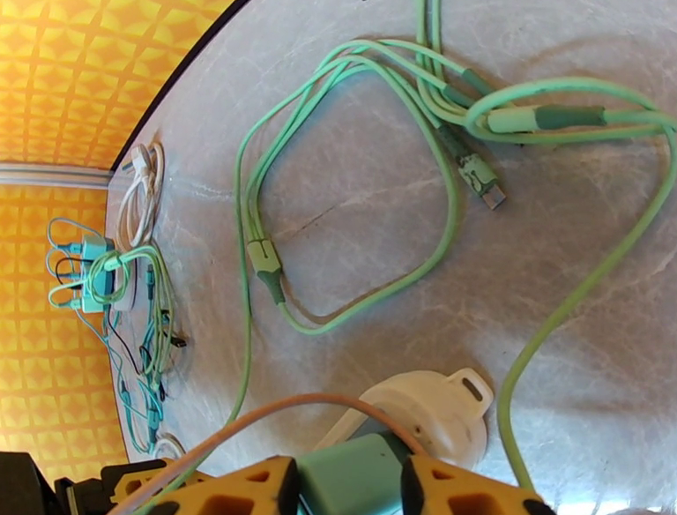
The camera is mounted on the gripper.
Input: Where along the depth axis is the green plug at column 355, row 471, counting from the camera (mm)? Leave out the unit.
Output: 91
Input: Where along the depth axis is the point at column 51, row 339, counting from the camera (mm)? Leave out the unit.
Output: 545
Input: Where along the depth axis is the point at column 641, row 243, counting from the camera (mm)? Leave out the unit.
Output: 89
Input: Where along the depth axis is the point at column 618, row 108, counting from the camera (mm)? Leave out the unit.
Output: 92
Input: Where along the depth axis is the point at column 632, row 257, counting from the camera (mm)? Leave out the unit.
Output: 91
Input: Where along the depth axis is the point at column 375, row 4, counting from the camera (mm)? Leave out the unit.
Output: 170
